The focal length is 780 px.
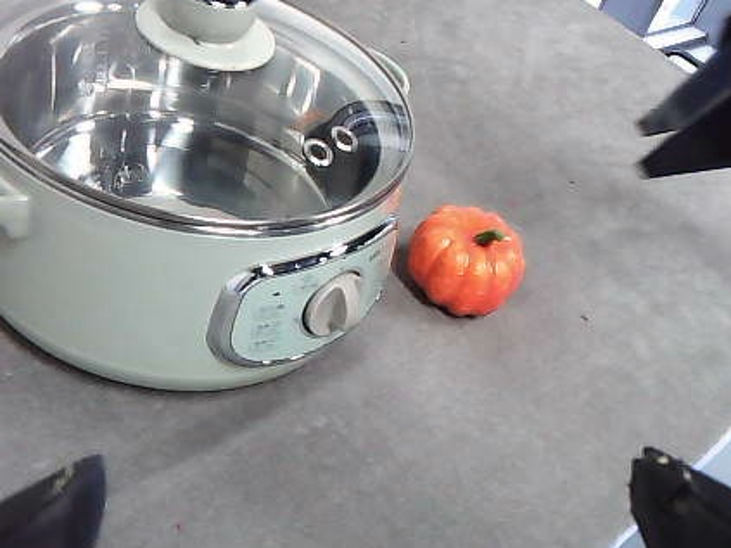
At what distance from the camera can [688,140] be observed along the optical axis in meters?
0.48

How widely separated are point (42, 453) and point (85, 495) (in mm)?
315

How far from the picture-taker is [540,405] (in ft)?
1.70

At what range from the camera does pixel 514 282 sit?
0.55 metres

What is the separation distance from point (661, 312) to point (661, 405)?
10.5cm

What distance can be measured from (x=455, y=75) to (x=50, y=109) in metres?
0.48

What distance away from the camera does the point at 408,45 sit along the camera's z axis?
0.85 metres

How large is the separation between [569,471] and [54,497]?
0.42m

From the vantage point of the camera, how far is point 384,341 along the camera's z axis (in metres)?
0.52

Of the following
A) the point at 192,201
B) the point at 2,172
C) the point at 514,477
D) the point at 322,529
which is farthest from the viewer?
the point at 192,201

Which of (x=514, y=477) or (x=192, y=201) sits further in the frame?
(x=192, y=201)

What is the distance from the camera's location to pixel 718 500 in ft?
0.35

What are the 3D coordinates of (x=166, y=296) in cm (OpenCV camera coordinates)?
(-9.3, 1.1, 36.9)

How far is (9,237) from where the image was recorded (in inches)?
14.91

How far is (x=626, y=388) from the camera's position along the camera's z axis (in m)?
0.55

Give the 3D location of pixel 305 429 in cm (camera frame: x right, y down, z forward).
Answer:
(-3.5, 9.1, 45.4)

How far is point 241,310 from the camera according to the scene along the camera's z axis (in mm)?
376

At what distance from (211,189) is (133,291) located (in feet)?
0.50

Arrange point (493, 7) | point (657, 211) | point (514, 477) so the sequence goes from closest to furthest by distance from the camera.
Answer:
point (514, 477)
point (657, 211)
point (493, 7)

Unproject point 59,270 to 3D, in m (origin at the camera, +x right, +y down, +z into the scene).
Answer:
(-0.145, -0.001, 0.375)

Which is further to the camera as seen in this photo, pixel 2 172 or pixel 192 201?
pixel 192 201

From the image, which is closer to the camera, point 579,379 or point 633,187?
point 579,379

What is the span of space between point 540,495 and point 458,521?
59 millimetres
